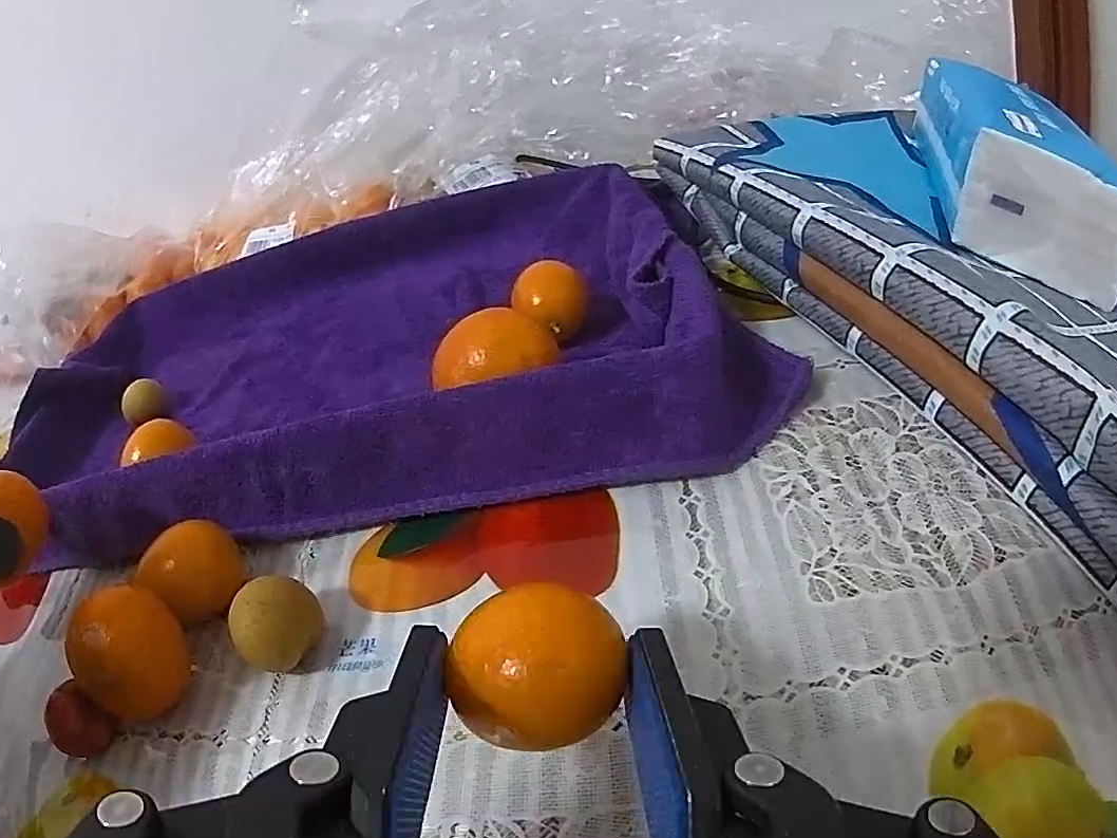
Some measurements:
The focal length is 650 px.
How wide is the small orange located at (537, 670), so I know how far to open the claw?
A: 1.5 centimetres
B: 0.7 centimetres
C: 3.0 centimetres

C

Which one is more distant from the lens: the small tan-green fruit located at (273, 613) or the small orange located at (537, 670)?
A: the small orange
B: the small tan-green fruit

B

Report the point-to-point distance between the small orange located at (537, 670) and the small tan-green fruit located at (273, 613).
A: 98.6 centimetres
B: 20.7 centimetres
C: 45.2 centimetres
D: 9.5 centimetres

D

